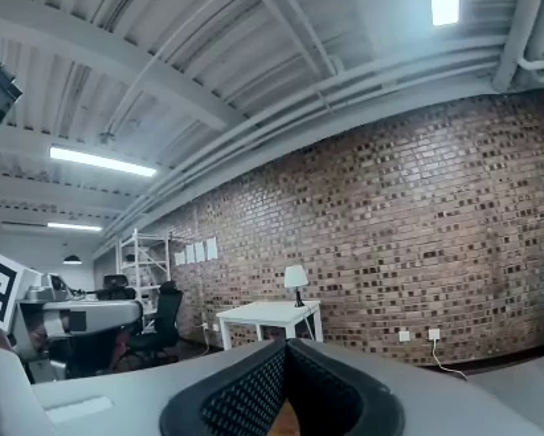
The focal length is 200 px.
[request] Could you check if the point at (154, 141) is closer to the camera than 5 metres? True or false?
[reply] True.
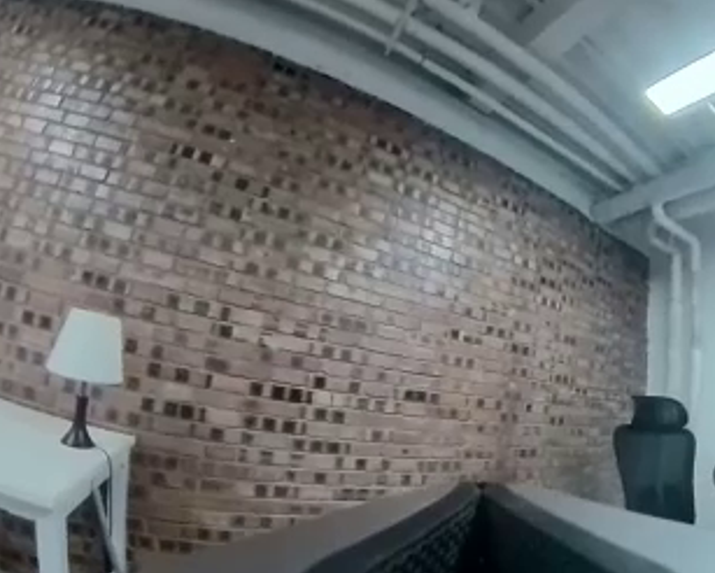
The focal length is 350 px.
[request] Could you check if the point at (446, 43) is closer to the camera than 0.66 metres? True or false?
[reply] False.
